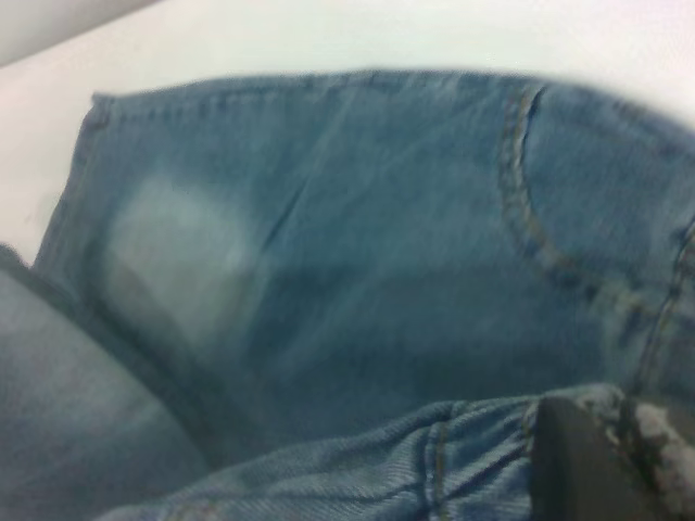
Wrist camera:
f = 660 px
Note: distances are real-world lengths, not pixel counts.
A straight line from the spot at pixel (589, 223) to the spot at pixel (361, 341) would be 11 centimeters long.
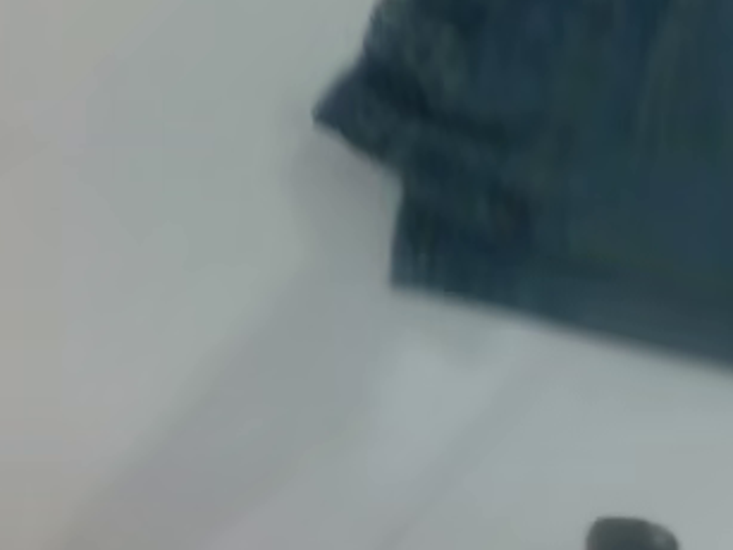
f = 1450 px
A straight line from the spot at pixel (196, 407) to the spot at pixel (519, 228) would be 19 centimeters long.
